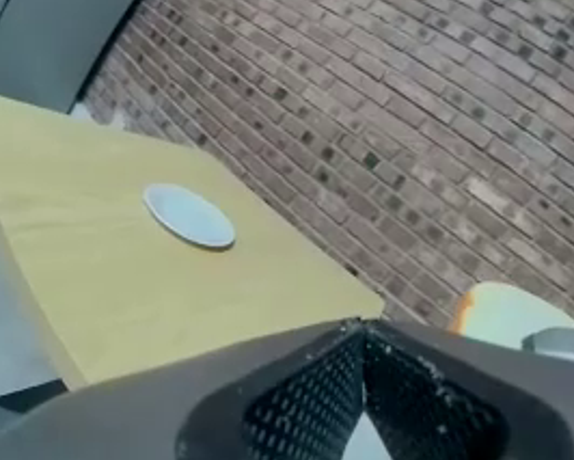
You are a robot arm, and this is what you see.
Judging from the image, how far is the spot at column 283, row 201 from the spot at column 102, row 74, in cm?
126.3
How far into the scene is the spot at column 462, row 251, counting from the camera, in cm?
83.1
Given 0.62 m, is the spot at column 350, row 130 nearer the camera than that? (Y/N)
N.
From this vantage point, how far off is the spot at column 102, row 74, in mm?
1519
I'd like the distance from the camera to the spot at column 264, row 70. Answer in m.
1.071
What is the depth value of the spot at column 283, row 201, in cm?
106.7
